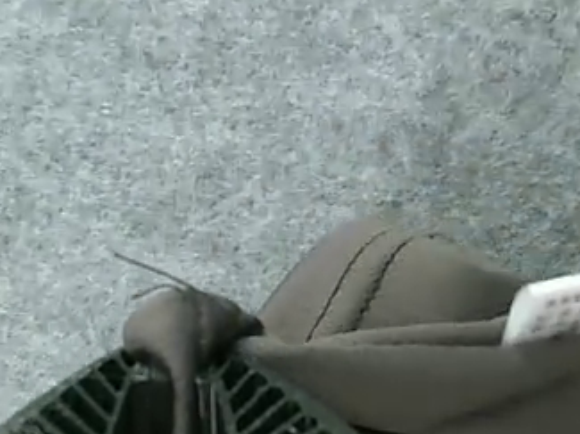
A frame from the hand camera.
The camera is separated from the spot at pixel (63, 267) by 20 cm.
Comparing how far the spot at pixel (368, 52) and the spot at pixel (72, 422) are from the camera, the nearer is the spot at pixel (72, 422).
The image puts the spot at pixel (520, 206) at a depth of 20 cm.
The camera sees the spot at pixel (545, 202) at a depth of 19 cm.
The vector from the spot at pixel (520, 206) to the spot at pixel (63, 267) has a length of 11 cm.
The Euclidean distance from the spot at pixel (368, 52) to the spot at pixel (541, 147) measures 4 cm.
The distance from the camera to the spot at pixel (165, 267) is 20 cm.
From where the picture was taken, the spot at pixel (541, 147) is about 19 cm away.
